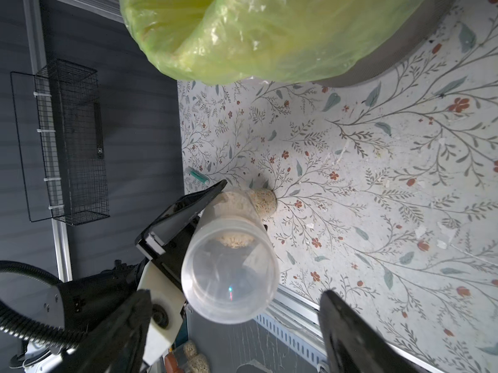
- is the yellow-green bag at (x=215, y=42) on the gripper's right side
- No
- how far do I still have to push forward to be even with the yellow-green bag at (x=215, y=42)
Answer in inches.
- 2.9 in
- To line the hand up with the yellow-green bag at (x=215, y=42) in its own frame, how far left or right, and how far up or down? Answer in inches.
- Left by 0.5 in / up by 4.0 in
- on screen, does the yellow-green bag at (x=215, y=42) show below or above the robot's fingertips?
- Above
